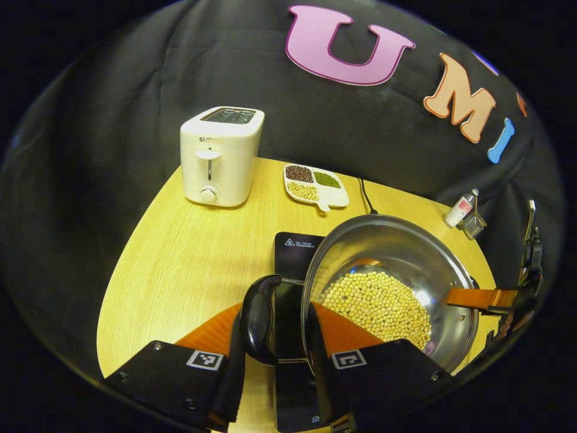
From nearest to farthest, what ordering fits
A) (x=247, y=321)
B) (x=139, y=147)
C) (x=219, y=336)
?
(x=219, y=336), (x=247, y=321), (x=139, y=147)

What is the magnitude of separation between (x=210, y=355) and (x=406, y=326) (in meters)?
0.256

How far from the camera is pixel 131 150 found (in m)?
0.329

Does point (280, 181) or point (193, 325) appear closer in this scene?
point (193, 325)

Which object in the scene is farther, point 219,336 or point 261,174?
point 261,174

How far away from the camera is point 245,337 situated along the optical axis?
96 mm

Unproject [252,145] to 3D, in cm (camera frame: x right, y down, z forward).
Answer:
(-5.4, -12.4, 27.4)

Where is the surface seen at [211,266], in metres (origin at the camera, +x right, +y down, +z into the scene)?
(-0.102, 0.077, 0.235)

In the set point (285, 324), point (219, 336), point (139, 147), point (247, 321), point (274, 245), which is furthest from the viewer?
point (139, 147)

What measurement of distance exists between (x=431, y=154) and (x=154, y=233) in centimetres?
75.7

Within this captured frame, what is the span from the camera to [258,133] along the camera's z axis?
11.37 inches

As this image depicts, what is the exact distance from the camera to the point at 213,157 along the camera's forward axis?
24.9 centimetres

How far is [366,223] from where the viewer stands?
211 mm

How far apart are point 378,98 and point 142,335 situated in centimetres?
68.1

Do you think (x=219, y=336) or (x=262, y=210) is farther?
(x=262, y=210)

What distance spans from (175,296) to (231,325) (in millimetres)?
138

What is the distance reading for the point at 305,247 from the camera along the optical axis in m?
0.245

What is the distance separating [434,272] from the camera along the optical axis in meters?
0.219

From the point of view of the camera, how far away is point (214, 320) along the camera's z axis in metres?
0.101

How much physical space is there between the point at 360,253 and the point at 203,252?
0.214 metres

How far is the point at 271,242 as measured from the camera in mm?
298

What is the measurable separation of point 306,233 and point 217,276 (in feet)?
0.569

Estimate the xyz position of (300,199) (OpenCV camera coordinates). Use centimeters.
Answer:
(2.4, -3.8, 38.7)
